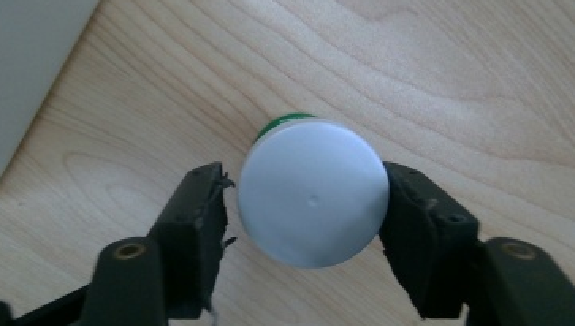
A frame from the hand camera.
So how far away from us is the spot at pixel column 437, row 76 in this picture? 13.9 cm
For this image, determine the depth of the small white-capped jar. 8.8 cm
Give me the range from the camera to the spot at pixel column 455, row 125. 14.3 cm
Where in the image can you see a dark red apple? This photo doesn't show any dark red apple.
